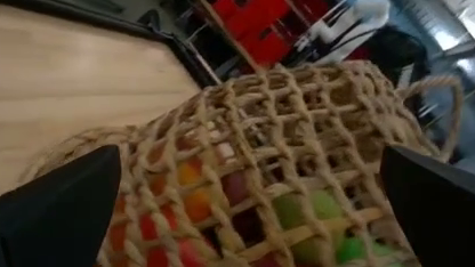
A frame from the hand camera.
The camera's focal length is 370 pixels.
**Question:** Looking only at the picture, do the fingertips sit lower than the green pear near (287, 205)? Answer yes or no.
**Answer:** No.

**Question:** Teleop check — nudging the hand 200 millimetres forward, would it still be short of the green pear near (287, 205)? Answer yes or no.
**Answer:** no

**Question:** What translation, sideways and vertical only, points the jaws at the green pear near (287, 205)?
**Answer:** Approximately 24 millimetres right and 67 millimetres down.

